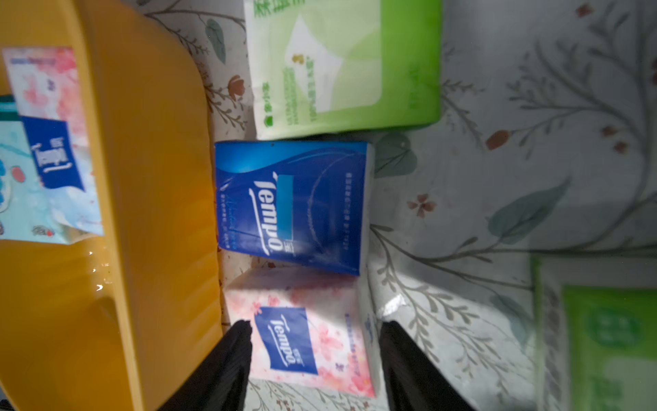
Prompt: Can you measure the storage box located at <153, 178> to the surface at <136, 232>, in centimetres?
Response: Roughly 2.2 centimetres.

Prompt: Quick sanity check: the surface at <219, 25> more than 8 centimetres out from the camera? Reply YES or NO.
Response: YES.

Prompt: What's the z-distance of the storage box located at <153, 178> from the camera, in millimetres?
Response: Roughly 100 millimetres.

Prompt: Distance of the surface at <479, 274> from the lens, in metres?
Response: Roughly 0.108 metres.

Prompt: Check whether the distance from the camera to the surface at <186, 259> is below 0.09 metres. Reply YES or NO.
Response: NO.

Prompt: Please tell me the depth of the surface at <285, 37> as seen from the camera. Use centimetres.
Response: Roughly 8.9 centimetres.

